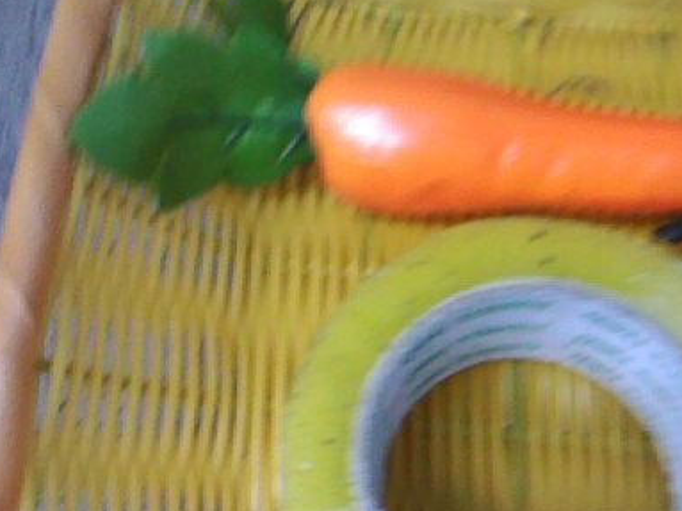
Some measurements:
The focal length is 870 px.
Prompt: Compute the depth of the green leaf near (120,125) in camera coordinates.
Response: roughly 8 inches

